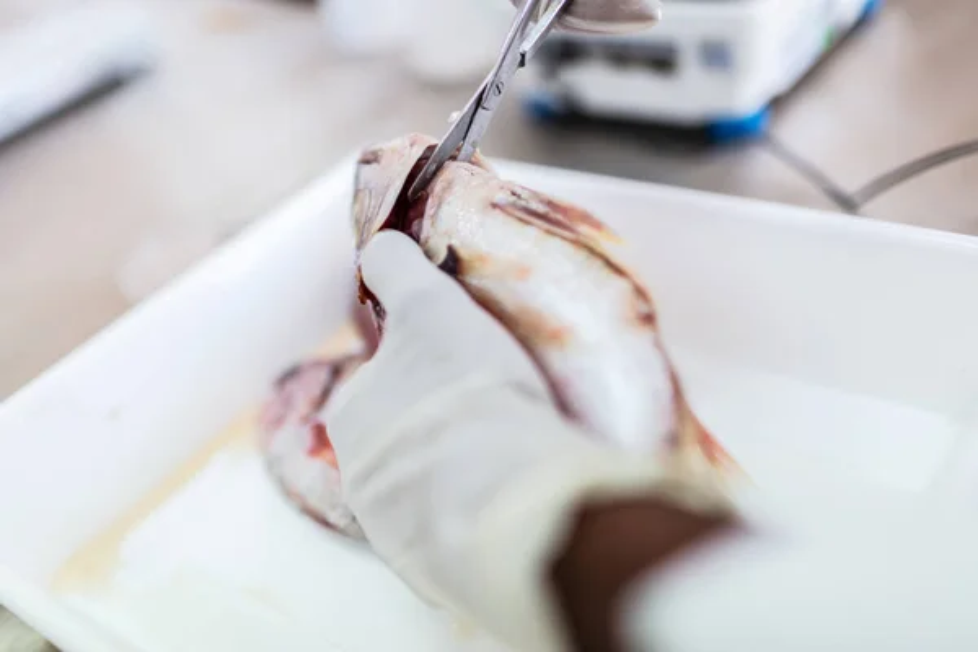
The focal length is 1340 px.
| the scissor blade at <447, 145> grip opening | 7 mm |
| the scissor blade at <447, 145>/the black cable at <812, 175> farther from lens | The black cable |
